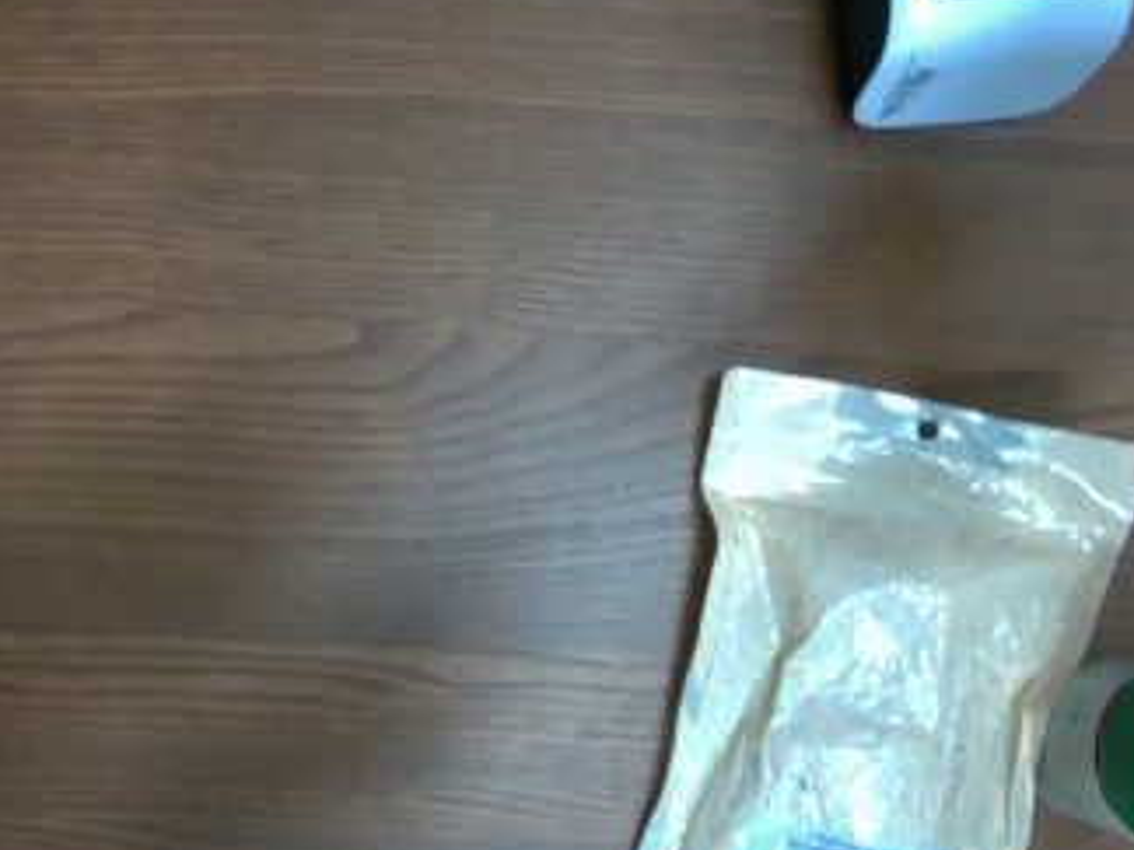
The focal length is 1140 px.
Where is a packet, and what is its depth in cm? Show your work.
Position in the image: (922, 519)
Edge pixels: (691, 670), (1042, 735)
Span in the image = √((1042 - 691)² + (735 - 670)²) = 357 px
Physical span ≈ 13.1 cm
Distance = focal length · physical span / span in the image = 1140 · 13.1 / 357 = 41.8 cm
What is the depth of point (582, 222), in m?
0.439
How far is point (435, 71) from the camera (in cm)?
43.7
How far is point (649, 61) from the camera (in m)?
0.443
